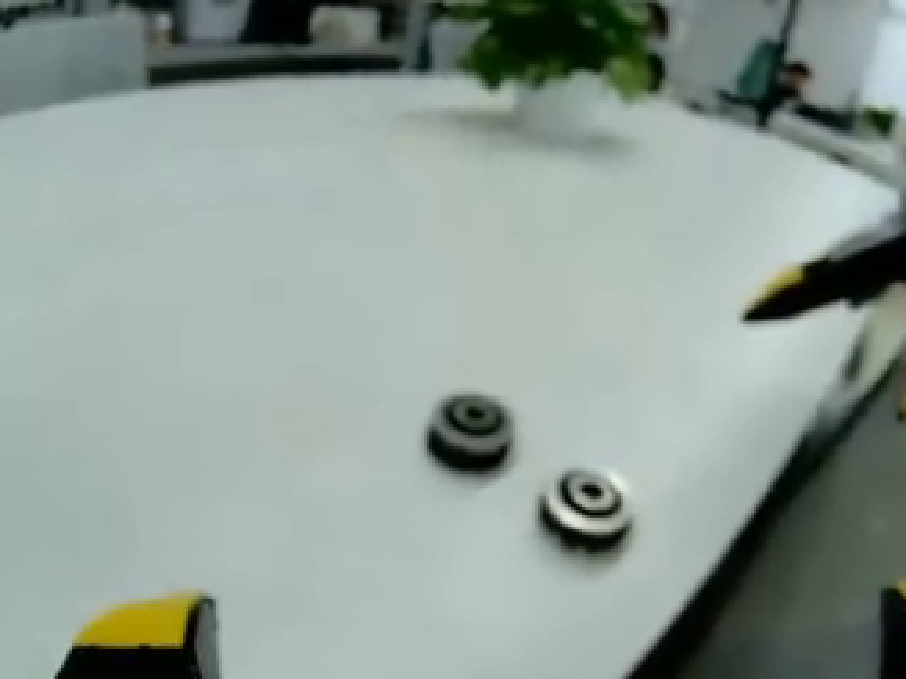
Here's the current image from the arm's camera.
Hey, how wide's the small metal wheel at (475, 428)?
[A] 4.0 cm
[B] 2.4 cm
[A]
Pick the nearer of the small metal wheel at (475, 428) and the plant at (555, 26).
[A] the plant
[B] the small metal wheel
[B]
